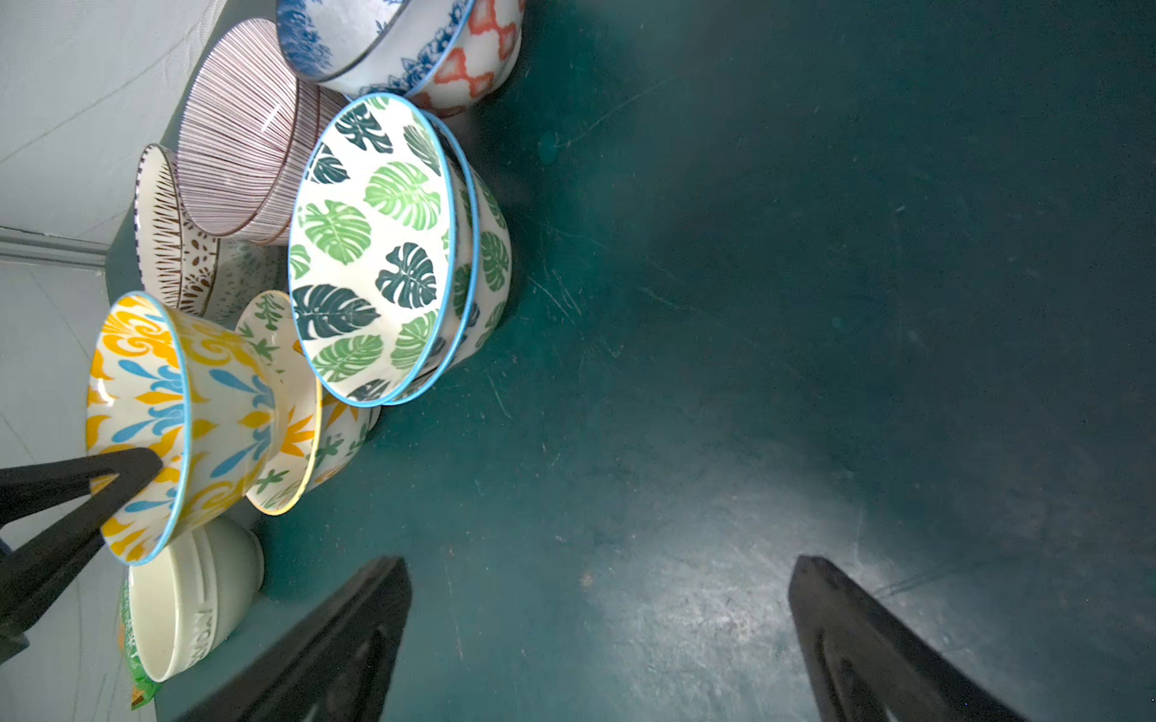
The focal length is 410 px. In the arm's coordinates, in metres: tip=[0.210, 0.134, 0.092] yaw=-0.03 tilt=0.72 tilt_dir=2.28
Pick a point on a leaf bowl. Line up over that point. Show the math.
Leaf bowl: at (374, 243)
Spot straight below the gripper: (689, 494)
Offset right in the picture ≈ -0.171 m
Offset up in the picture ≈ 0.115 m
Picture right, in the arm's axes = (cos(yaw), sin(yaw)) = (cos(-0.03), sin(-0.03)) = (1.000, -0.030)
Picture up, in the arm's axes = (-sin(yaw), cos(yaw)) = (0.030, 1.000)
Move = offset right * picture right + offset up * picture up = -0.171 * (1.000, -0.030) + 0.115 * (0.030, 1.000) = (-0.168, 0.120) m
Target = tip + move = (0.210, 0.134) + (-0.168, 0.120) = (0.042, 0.254) m
Distance to move = sqrt((-0.168)^2 + 0.120^2) = 0.206 m
Lined up before moving (within 0.02 m)? 0.206 >= 0.02, so no
